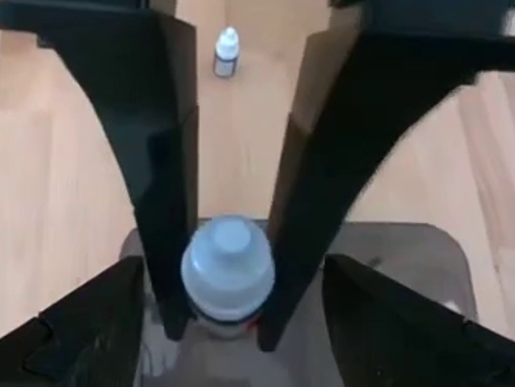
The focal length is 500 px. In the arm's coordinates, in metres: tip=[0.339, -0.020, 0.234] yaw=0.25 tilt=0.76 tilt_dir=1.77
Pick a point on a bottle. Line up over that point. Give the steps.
Bottle: pixel (228, 263)
Where the gripper would land: (239, 276)
Gap right in the picture ≈ -0.005 m
Gap up in the picture ≈ -0.002 m
Picture right, in the arm's axes = (cos(yaw), sin(yaw)) = (cos(0.25), sin(0.25)) = (0.969, 0.247)
Picture up, in the arm's axes = (-sin(yaw), cos(yaw)) = (-0.247, 0.969)
Move = gap right * picture right + gap up * picture up = -0.005 * (0.969, 0.247) + (-0.002) * (-0.247, 0.969) = (-0.004, -0.003) m
New position = tip + move = (0.339, -0.020) + (-0.004, -0.003) = (0.335, -0.023) m
Length of the move = sqrt((-0.004)^2 + (-0.003)^2) = 0.005 m
Lined up before moving (within 0.02 m)? 0.005 < 0.02, so yes
